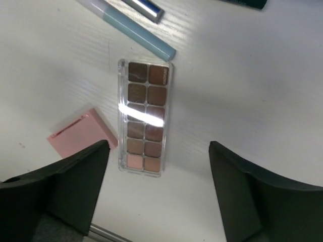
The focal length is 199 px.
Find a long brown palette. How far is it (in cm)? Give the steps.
Position in the image: (144, 116)
Edge pixels: (119, 116), (167, 120)
Span in pixels = √((167 - 119)² + (120 - 116)²) = 48 px
Physical span ≈ 5.3 cm
Depth = focal length · physical span / span in pixels = 199 · 5.3 / 48 = 22.0 cm
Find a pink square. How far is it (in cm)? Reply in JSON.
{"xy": [83, 133], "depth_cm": 22.7}
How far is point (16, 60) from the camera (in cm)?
21.4
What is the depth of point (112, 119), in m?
0.221
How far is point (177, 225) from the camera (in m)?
0.265
